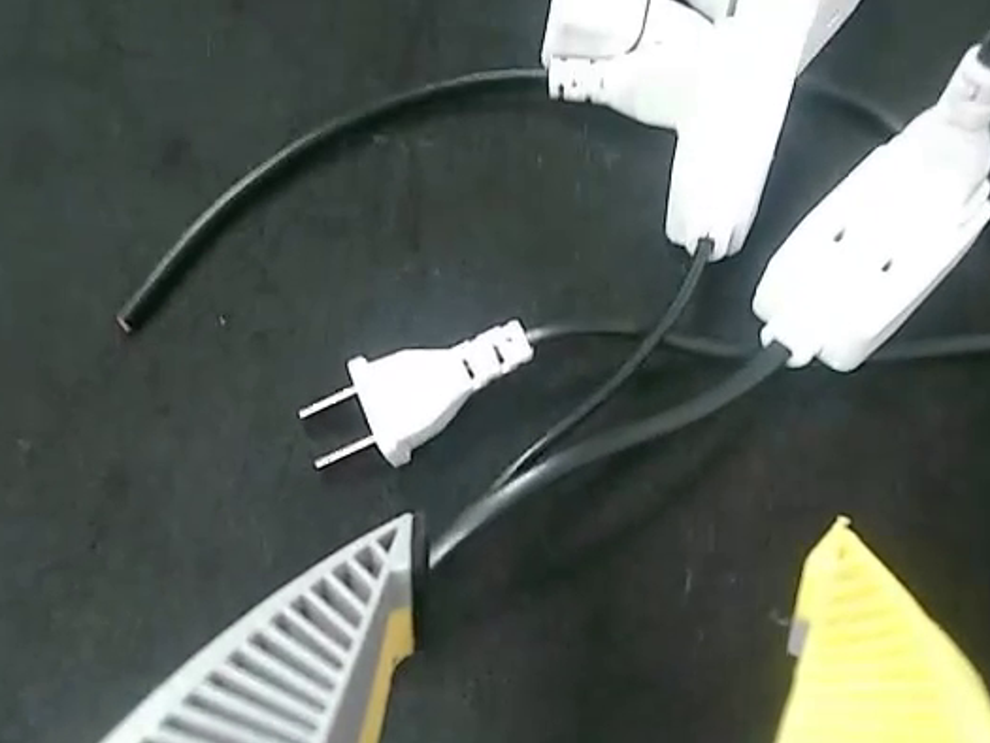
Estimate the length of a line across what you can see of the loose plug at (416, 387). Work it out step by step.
Actual size: about 2.0 cm
Edge pixels: (408, 350), (429, 440)
Size in pixels = sqrt((429 - 408)^2 + (440 - 350)^2) = 92 px
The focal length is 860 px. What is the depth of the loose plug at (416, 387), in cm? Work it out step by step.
Distance from the camera = focal length * actual size / size in pixels = 860 * 2.0 / 92 = 18.7 cm
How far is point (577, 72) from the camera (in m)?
0.22
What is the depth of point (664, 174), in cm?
21.7
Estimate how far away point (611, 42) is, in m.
0.21
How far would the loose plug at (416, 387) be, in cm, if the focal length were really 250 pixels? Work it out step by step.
Distance from the camera = focal length * actual size / size in pixels = 250 * 2.0 / 92 = 5.4 cm
